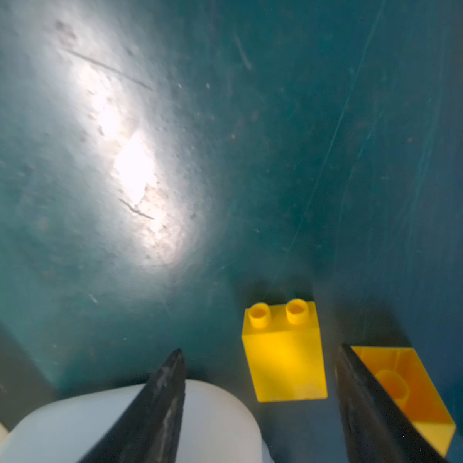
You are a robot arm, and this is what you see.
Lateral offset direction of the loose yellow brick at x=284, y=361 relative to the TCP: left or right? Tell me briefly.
Horizontally, the loose yellow brick at x=284, y=361 is offset from the gripper to the right.
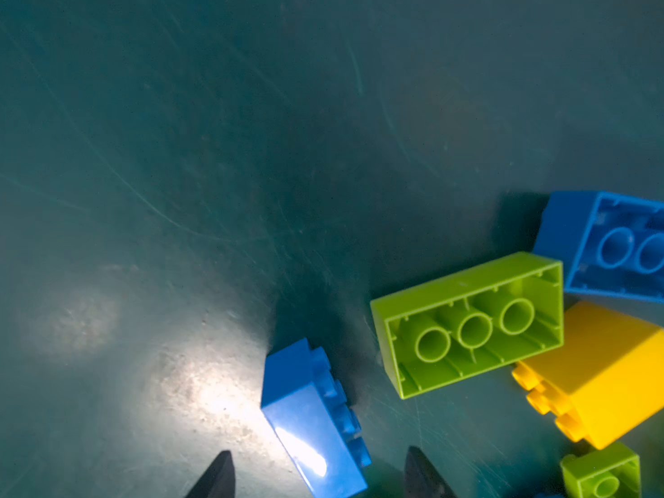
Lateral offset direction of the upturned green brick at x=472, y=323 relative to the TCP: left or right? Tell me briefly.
Horizontally, the upturned green brick at x=472, y=323 is offset from the gripper to the right.
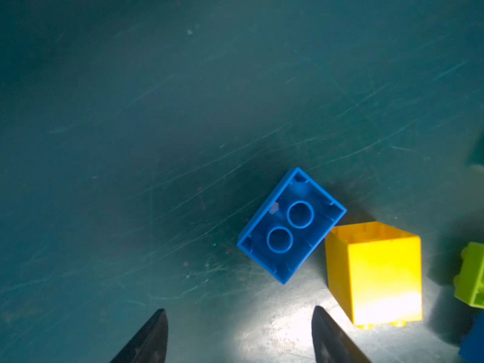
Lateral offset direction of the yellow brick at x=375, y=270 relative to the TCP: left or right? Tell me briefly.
Horizontally, the yellow brick at x=375, y=270 is offset from the gripper to the right.
